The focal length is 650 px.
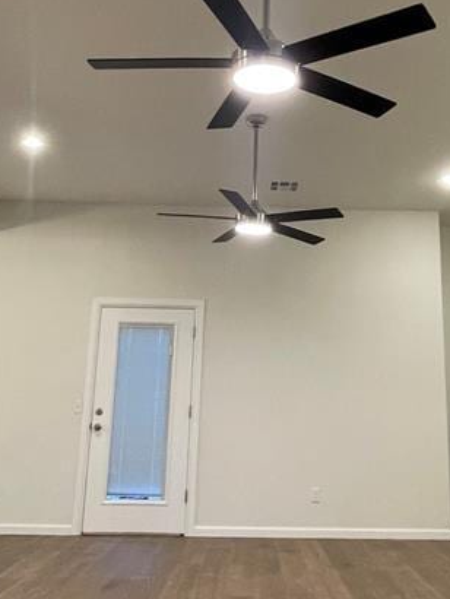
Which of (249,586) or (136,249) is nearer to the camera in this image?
(249,586)

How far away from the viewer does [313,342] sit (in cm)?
617

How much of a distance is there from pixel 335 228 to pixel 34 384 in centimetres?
320

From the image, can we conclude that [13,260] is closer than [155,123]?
No

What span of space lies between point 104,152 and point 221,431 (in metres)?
2.71

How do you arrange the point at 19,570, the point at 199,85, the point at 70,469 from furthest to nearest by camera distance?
the point at 70,469, the point at 19,570, the point at 199,85

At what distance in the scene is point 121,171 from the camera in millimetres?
5509

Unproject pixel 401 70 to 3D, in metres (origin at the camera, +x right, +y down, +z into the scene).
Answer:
(1.03, -1.34, 3.59)

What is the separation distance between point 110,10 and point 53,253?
11.5ft

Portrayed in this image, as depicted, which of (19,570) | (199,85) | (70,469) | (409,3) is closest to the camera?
(409,3)

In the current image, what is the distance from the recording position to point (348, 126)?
4401mm

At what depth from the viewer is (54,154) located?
5.16m

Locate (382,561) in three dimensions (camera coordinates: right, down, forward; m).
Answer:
(1.19, 1.95, 5.03)

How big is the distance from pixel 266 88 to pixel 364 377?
14.1 feet

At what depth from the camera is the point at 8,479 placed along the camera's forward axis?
6.08m

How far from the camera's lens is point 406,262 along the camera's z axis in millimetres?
6243

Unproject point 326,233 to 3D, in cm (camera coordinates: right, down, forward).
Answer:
(101, -67, 632)

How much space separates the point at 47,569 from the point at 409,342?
3.57 metres

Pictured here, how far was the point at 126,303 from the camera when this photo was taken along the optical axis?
626 centimetres

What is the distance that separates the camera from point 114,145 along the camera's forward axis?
4.94 meters

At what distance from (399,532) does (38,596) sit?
3210mm

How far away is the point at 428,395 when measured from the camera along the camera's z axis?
6.06 meters

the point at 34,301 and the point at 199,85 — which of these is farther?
the point at 34,301
